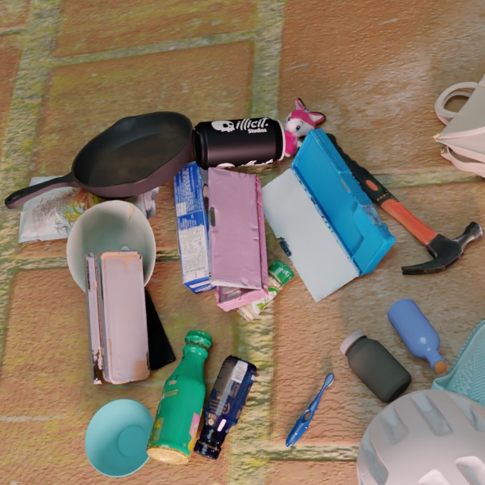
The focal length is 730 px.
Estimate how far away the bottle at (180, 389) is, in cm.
113.8
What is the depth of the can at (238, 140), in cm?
124.3
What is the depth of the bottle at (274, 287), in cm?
118.7
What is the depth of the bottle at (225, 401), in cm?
112.9
